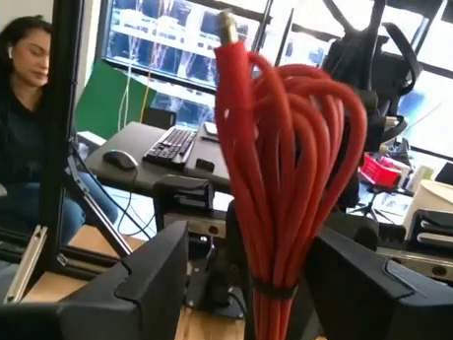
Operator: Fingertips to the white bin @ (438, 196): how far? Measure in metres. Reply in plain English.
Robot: Looks like 0.415 m.
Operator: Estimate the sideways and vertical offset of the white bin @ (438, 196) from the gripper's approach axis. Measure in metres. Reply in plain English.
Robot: The gripper should go 0.279 m right and 0.113 m down.
